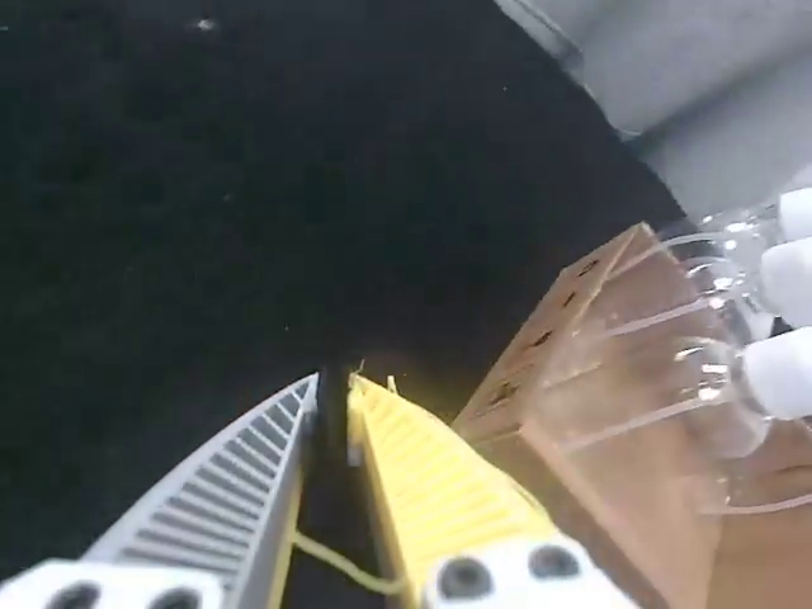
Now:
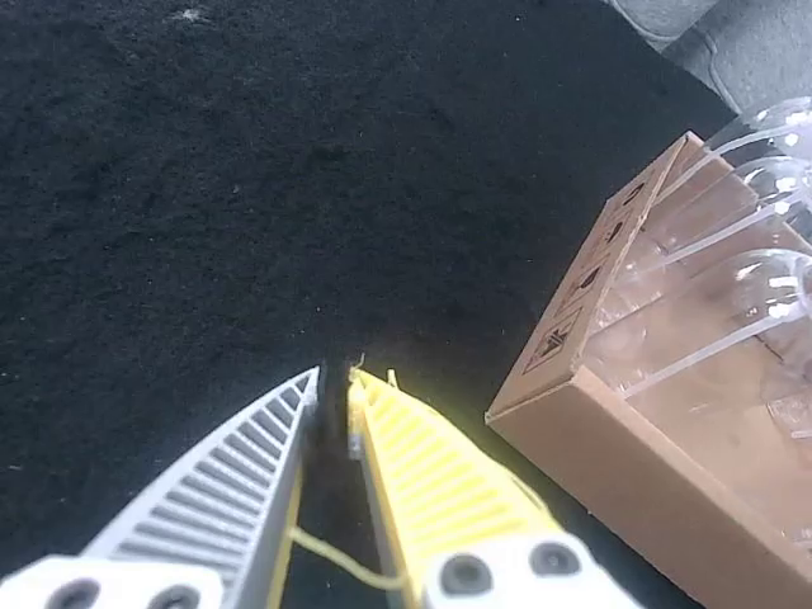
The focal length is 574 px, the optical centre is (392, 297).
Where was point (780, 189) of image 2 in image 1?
[717, 287]
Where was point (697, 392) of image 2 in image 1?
[620, 458]
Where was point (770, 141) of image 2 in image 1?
[713, 243]
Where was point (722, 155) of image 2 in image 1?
[670, 247]
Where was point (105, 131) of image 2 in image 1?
[107, 121]
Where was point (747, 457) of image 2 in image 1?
[657, 525]
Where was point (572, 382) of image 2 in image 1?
[519, 433]
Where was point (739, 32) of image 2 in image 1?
[694, 135]
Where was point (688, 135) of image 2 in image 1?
[641, 224]
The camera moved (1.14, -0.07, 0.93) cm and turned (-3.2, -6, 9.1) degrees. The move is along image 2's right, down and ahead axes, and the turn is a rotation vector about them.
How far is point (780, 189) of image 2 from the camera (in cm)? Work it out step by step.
In image 1: (717, 287)
Lens distortion: small
Corrected for the turn = (717, 287) rotated by (3.2, 6, -9.1) degrees = (795, 193)
Disparity in x = 795 - 780 = 15 px
Pixels from centre = 795 - 392 = 403 px
Depth = (focal length * move right - pixels from centre * move ahead) / disparity = (574 * 1.14 - 403 * 0.93) / 15 = (654.36 - 374.79) / 15 = 279.57 / 15 = 18.6 cm
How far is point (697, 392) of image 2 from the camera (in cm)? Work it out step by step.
In image 1: (620, 458)
Lens distortion: small
Corrected for the turn = (620, 458) rotated by (3.2, 6, -9.1) degrees = (711, 387)
Disparity in x = 711 - 697 = 14 px
Pixels from centre = 711 - 392 = 319 px
Depth = (focal length * move right - pixels from centre * move ahead) / disparity = (574 * 1.14 - 319 * 0.93) / 14 = (654.36 - 296.67) / 14 = 357.69 / 14 = 25.5 cm
